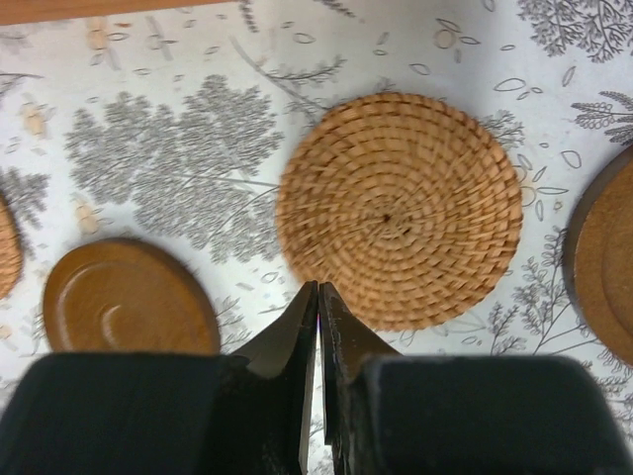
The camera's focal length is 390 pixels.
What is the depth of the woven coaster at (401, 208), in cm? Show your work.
Real span ≈ 10.5 cm
Opposite edges: (300, 143), (502, 275)
Span in the image = √((502 - 300)² + (275 - 143)²) = 241 px
Depth = focal length · real span / span in the image = 390 · 10.5 / 241 = 17.0 cm
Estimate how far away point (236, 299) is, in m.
0.204
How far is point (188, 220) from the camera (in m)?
0.199
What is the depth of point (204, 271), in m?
0.205
